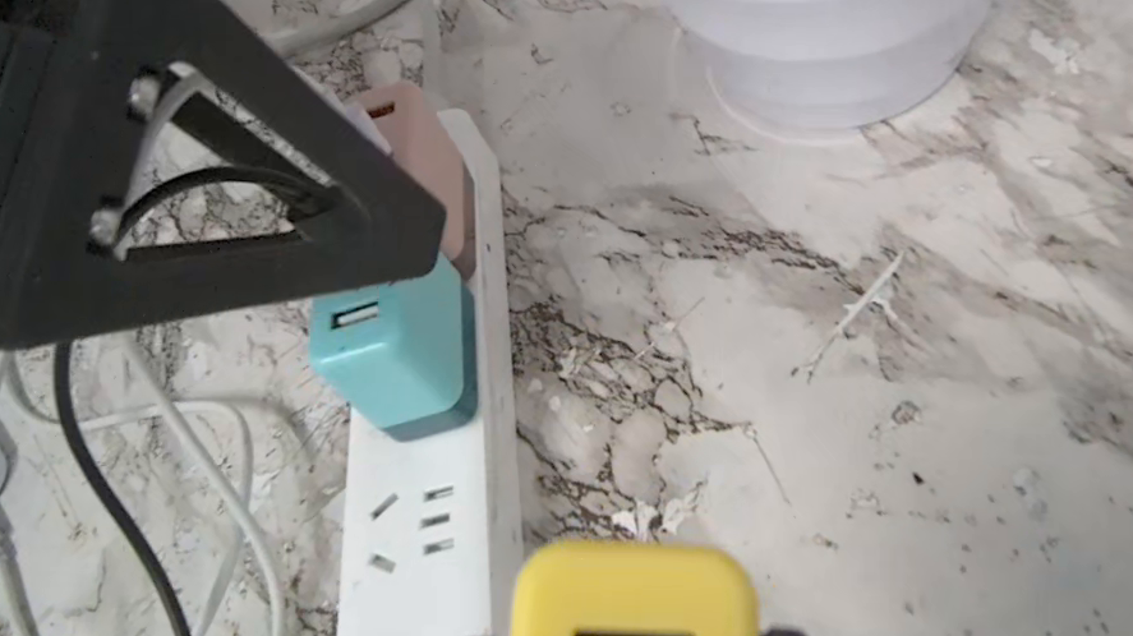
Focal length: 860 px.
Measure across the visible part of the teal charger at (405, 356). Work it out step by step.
True span ≈ 4.0 cm
Endpoints: (328, 383), (473, 333)
Apparent span = √((473 − 328)² + (383 − 333)²) = 153 px
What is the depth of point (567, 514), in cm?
23.6
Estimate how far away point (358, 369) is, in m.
0.204
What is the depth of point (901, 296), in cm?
24.4
